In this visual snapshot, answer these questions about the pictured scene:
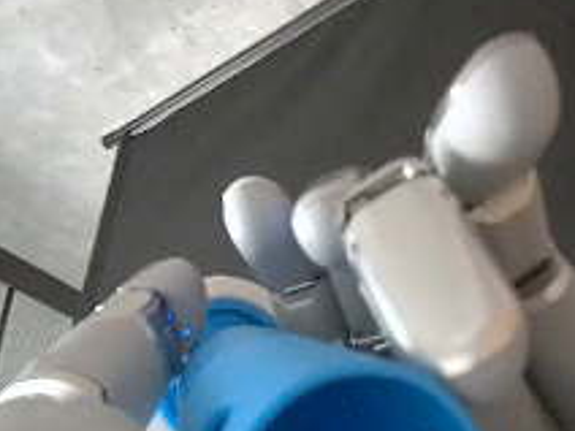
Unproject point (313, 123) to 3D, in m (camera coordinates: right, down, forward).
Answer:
(0.036, -0.101, 0.784)

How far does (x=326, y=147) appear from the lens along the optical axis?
74.3 centimetres

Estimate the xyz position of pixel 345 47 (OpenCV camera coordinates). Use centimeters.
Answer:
(8.0, -19.4, 83.0)

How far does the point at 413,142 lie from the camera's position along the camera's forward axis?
0.66 metres

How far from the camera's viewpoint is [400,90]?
72.1 centimetres

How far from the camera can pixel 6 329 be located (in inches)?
60.24

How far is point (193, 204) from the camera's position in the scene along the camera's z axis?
2.777 feet

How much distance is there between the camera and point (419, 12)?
781 mm

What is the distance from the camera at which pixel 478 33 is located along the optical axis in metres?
0.70

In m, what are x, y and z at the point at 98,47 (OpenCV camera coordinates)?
(-0.305, -0.244, 1.084)

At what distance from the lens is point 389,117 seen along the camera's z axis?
2.316 ft

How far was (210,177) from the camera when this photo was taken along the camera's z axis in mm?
857

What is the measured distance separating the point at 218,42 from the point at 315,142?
1.226ft
